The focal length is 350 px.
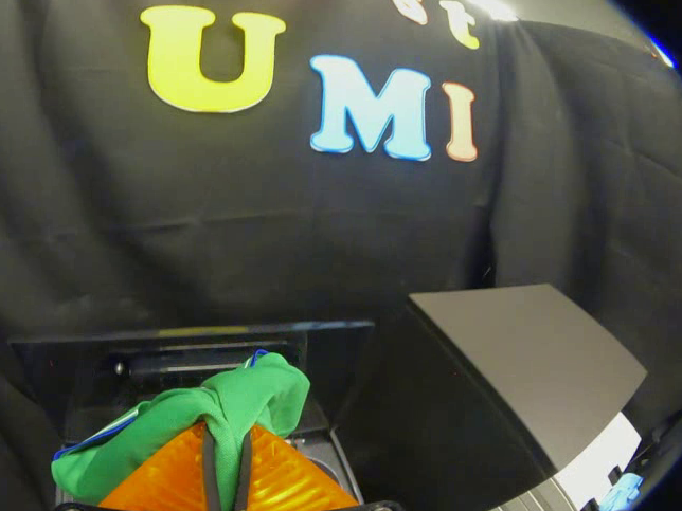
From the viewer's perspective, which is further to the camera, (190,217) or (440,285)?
(440,285)

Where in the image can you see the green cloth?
(229,404)

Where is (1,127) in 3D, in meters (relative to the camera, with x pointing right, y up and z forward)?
(-0.558, 0.291, 0.347)

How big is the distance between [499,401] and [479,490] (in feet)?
0.395

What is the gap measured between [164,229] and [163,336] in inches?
18.33

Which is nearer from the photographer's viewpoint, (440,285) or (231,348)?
(231,348)

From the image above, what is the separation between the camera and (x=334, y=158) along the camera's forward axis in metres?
0.847

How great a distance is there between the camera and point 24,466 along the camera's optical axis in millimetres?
406

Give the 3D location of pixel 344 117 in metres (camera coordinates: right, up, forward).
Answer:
(0.031, 0.399, 0.828)

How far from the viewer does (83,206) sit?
0.529 m

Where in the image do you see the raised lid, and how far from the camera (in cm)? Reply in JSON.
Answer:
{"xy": [502, 383], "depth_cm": 30.3}

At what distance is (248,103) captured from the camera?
2.266ft

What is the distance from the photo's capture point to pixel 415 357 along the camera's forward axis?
0.404m

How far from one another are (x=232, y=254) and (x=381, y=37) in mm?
809

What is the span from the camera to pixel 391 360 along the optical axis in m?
0.446

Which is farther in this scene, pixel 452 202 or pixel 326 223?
pixel 452 202

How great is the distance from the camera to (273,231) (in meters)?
0.818

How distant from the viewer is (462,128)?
1026mm

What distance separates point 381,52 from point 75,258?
0.967m
